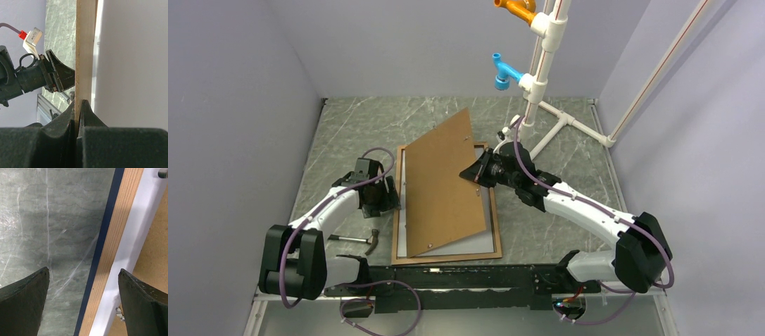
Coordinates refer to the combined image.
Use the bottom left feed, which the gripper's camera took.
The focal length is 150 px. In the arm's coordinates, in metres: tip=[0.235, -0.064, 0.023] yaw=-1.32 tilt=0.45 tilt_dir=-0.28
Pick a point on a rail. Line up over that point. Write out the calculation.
Rail: at (116, 238)
Spot straight below the gripper: (80, 261)
Offset right in the image ≈ 0.031 m
Offset up in the image ≈ 0.031 m
Image right, in the arm's axes = (cos(yaw), sin(yaw)) = (cos(-1.32), sin(-1.32)) = (0.248, -0.969)
Image up, in the arm's axes = (-sin(yaw), cos(yaw)) = (0.969, 0.248)
Move = offset right * image right + offset up * image up = 0.031 * (0.248, -0.969) + 0.031 * (0.969, 0.248) = (0.038, -0.022) m
New position = tip + move = (0.235, -0.064) + (0.038, -0.022) = (0.273, -0.086) m
Distance to move = sqrt(0.038^2 + (-0.022)^2) = 0.044 m
Lined up before the move (within 0.02 m)? 0.044 >= 0.02, so no
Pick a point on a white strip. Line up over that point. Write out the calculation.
White strip: at (135, 238)
Spot straight below the gripper: (80, 261)
Offset right in the image ≈ 0.055 m
Offset up in the image ≈ 0.026 m
Image right, in the arm's axes = (cos(yaw), sin(yaw)) = (cos(-1.32), sin(-1.32)) = (0.248, -0.969)
Image up, in the arm's axes = (-sin(yaw), cos(yaw)) = (0.969, 0.248)
Move = offset right * image right + offset up * image up = 0.055 * (0.248, -0.969) + 0.026 * (0.969, 0.248) = (0.039, -0.047) m
New position = tip + move = (0.235, -0.064) + (0.039, -0.047) = (0.274, -0.111) m
Distance to move = sqrt(0.039^2 + (-0.047)^2) = 0.061 m
Lined up before the move (within 0.02 m)? 0.061 >= 0.02, so no
